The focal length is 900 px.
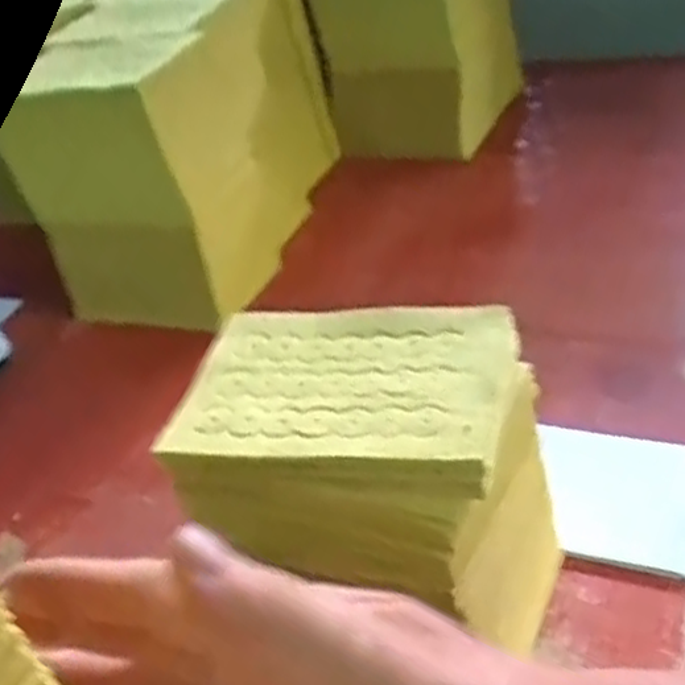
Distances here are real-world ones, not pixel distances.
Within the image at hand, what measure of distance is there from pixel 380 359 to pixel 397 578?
0.365 feet

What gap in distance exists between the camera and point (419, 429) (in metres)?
0.416

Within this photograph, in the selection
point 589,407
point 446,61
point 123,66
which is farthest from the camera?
point 446,61

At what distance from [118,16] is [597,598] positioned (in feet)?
2.203

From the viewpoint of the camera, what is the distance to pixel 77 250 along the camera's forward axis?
2.626 ft

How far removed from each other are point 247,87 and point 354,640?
71.7 centimetres

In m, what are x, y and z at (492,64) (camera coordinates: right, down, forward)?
(0.170, -0.313, 1.018)

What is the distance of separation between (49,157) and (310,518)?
0.457m

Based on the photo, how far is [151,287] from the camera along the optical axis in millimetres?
793

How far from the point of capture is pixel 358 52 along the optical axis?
0.977m

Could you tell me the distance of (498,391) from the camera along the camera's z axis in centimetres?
43.4

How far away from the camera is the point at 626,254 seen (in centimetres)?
80.1

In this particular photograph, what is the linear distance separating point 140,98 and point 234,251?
15.0 centimetres

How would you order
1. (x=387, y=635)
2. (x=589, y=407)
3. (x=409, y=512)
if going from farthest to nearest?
(x=589, y=407), (x=409, y=512), (x=387, y=635)

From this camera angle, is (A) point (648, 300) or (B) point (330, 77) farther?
(B) point (330, 77)

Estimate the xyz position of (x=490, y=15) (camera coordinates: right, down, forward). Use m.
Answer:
(0.166, -0.365, 1.011)

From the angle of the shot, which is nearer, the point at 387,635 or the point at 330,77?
the point at 387,635

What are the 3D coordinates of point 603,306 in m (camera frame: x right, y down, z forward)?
(0.226, -0.031, 0.765)

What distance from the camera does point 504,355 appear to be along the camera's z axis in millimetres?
459

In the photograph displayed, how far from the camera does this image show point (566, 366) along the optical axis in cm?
67.9

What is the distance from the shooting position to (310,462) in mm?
412

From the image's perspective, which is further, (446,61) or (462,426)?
(446,61)

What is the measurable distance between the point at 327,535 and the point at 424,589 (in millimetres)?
53
